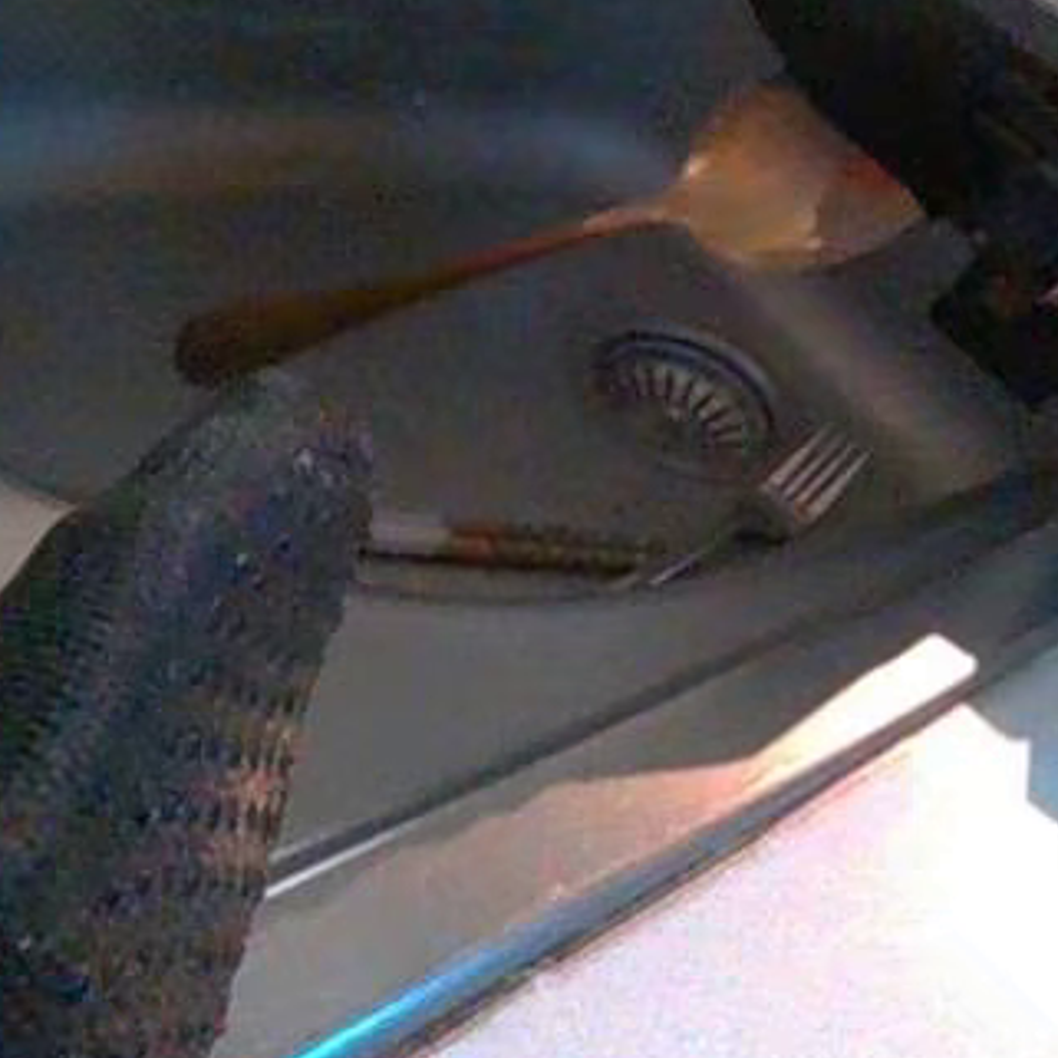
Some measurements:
the drain at pixel (683, 393) real width: 9 cm
